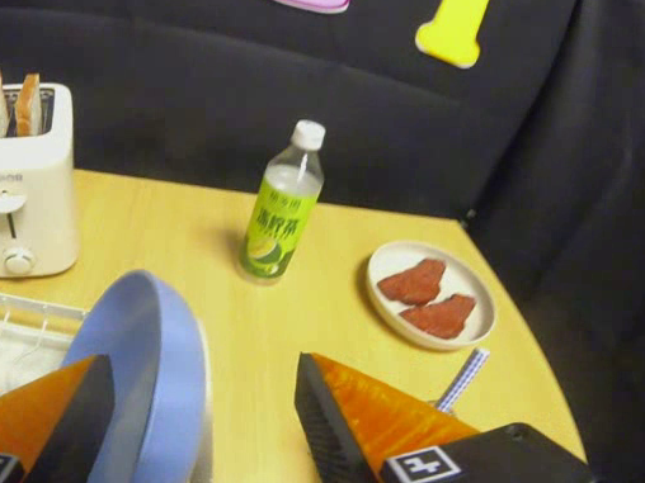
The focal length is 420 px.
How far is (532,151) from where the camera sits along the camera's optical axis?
885mm

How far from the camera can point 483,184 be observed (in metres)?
0.962

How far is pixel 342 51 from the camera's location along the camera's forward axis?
60.0 centimetres

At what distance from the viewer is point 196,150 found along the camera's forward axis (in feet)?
2.081

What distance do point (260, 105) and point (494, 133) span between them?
54.7cm

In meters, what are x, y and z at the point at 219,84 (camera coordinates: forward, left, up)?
(0.569, 0.148, 0.271)

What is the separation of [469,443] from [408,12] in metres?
0.708

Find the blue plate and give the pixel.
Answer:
[142,413]

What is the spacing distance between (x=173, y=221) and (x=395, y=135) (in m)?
0.460

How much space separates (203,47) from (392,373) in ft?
1.802

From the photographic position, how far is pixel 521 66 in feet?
2.479

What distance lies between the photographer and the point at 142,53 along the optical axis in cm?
49.1

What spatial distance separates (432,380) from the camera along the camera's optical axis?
1.438ft

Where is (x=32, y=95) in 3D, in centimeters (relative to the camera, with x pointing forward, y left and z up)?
(31.7, 28.5, 16.6)

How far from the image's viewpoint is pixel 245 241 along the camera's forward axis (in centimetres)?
44.9

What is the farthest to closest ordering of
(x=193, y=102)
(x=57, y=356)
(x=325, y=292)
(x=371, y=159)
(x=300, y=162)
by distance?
(x=371, y=159) → (x=193, y=102) → (x=325, y=292) → (x=300, y=162) → (x=57, y=356)

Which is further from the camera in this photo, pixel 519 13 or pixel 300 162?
pixel 519 13

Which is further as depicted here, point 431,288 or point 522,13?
point 522,13
